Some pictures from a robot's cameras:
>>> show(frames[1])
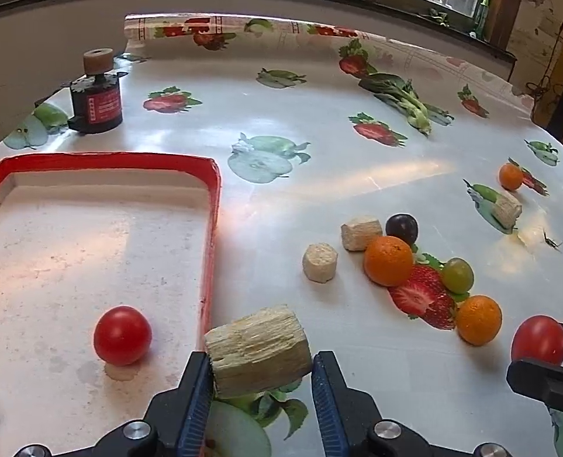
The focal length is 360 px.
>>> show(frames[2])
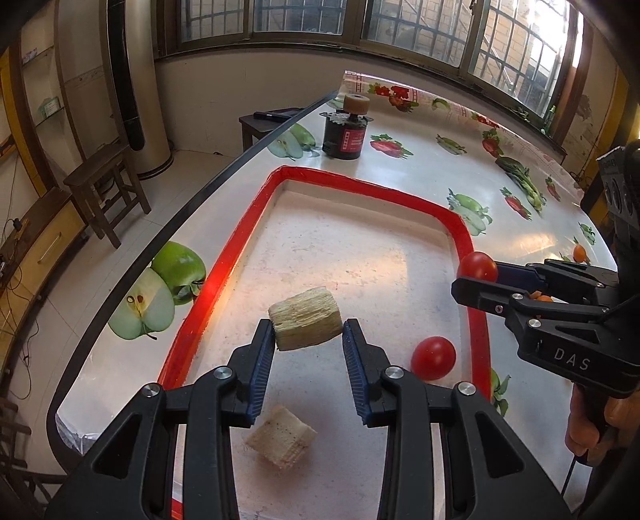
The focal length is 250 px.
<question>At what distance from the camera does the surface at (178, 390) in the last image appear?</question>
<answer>2.8 inches</answer>
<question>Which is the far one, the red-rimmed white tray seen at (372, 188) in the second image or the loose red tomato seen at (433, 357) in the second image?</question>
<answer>the red-rimmed white tray</answer>
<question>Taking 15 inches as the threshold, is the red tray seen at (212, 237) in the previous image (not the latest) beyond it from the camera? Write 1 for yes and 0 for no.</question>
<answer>0</answer>
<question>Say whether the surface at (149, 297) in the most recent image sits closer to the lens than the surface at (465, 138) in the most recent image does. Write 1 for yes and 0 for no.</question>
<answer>1</answer>
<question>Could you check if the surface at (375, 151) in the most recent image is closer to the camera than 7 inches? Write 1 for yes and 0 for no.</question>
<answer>0</answer>
